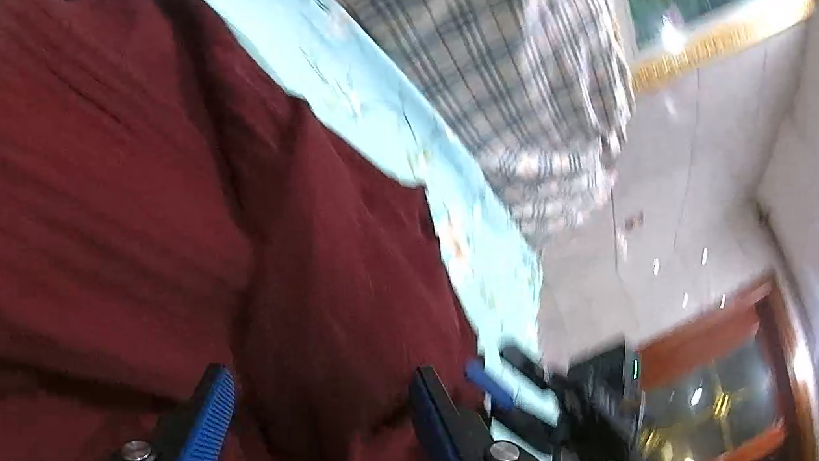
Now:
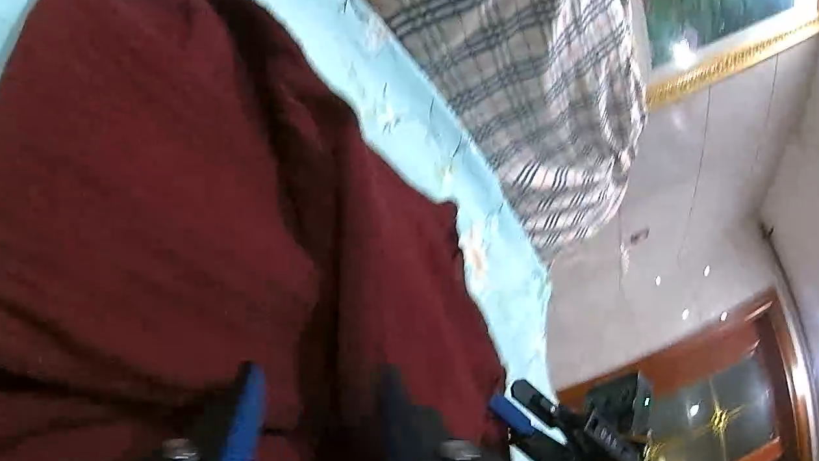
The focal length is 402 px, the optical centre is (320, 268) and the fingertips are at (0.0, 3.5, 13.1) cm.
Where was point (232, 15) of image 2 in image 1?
[177, 13]
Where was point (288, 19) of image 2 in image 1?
[231, 13]
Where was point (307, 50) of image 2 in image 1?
[252, 43]
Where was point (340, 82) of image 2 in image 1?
[293, 73]
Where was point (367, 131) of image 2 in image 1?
[328, 120]
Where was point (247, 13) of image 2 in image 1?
[189, 10]
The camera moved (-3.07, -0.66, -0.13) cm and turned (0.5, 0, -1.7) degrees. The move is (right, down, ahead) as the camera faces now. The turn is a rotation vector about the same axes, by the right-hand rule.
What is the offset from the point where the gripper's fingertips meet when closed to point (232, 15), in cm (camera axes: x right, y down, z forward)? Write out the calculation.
Same point in image 1: (177, 13)
Lens distortion: too large to triangulate
Depth by eye ≈ 19.7 cm
Right of the camera ≈ -5.1 cm
Down from the camera ≈ -14.8 cm
From the fingertips = (right, down, depth) - fingertips = (-5.1, -14.8, 19.7) - (0.0, 3.5, 13.1) = (-5.1, -18.3, 6.6) cm
Would closing now pinch that exact spot? no
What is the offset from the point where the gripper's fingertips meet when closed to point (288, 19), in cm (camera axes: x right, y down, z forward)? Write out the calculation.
Same point in image 1: (231, 13)
Lens distortion: too large to triangulate
Depth by eye ≈ 26.8 cm
Right of the camera ≈ -2.5 cm
Down from the camera ≈ -19.4 cm
From the fingertips = (right, down, depth) - fingertips = (-2.5, -19.4, 26.8) - (0.0, 3.5, 13.1) = (-2.5, -22.9, 13.7) cm
Would closing now pinch that exact spot? no
